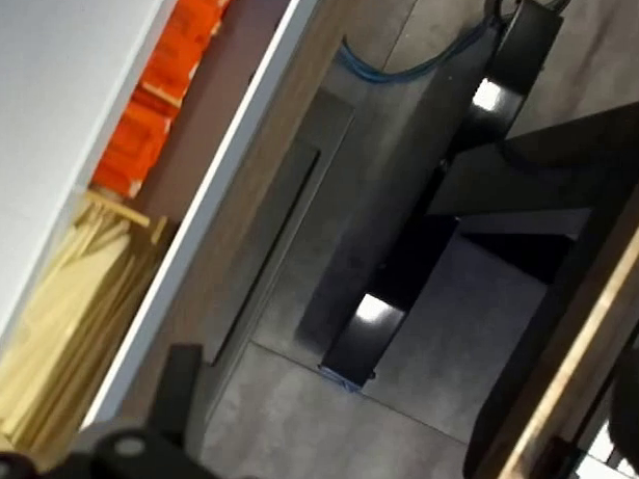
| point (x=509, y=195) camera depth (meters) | 0.83 |
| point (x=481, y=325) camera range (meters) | 1.27 |
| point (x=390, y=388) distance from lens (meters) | 1.25 |
